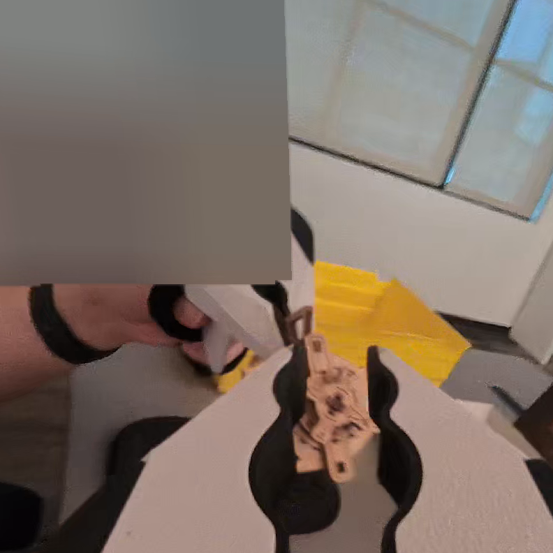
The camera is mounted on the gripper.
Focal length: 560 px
What depth would a depth sensor at the camera report for the spot at pixel (397, 246)?
a) 6.40 m b) 3.43 m
b
Estimate the camera's range to the spot at pixel (534, 338).
a) 3.64 m b) 6.09 m c) 2.18 m
a
The spot at pixel (510, 73) is how far from the camera?
a) 1.86 m b) 3.33 m c) 5.97 m d) 1.03 m
b
What is the depth value of the spot at pixel (112, 383)?
a) 1.19 m b) 0.55 m
b
what depth is the spot at pixel (308, 338) at
a) 0.21 m b) 0.41 m
a
